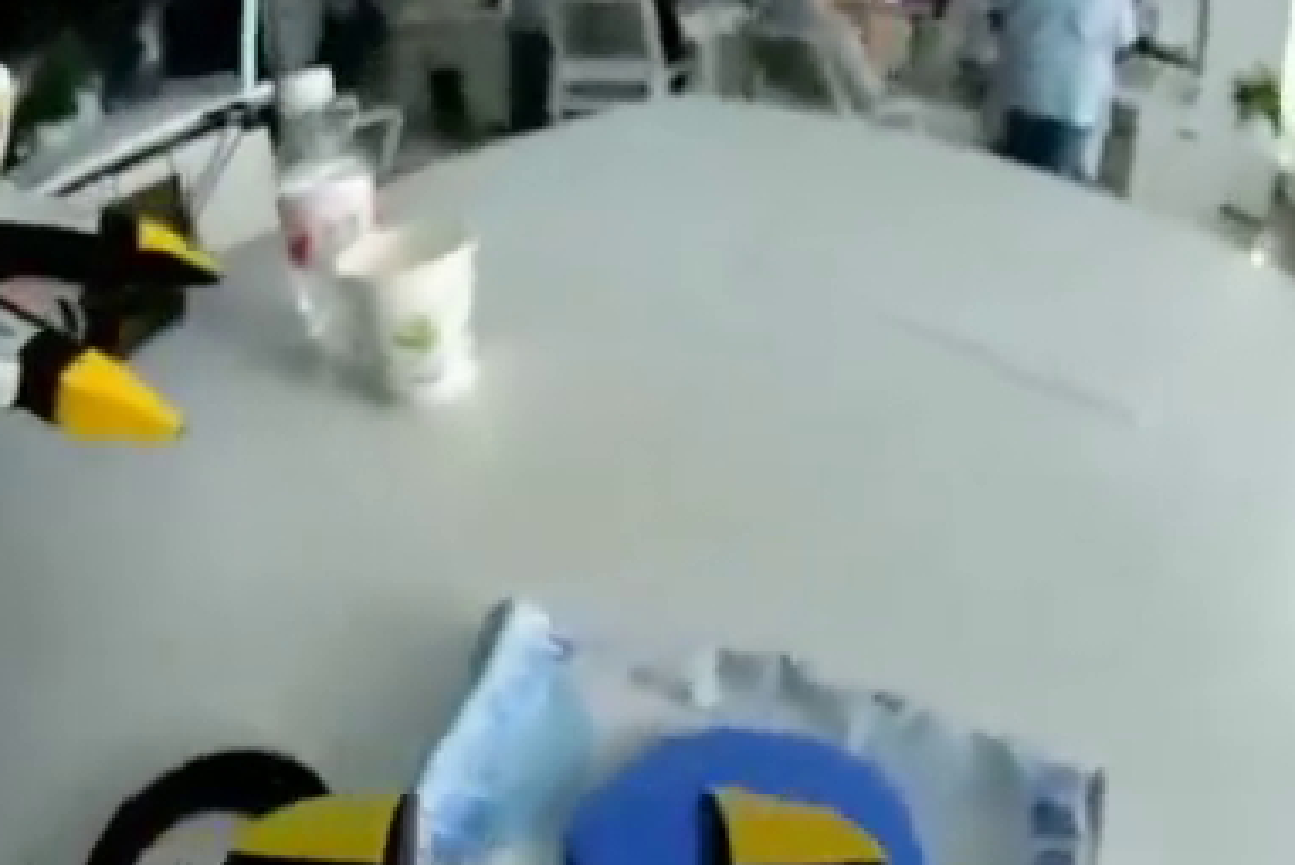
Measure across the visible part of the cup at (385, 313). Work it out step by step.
Actual size ≈ 6.6 cm
Opposite edges: (340, 313), (469, 313)
Size in the image = 469 - 340 = 129 px
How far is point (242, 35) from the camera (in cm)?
53.2
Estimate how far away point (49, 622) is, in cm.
27.9
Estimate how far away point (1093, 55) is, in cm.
153.7
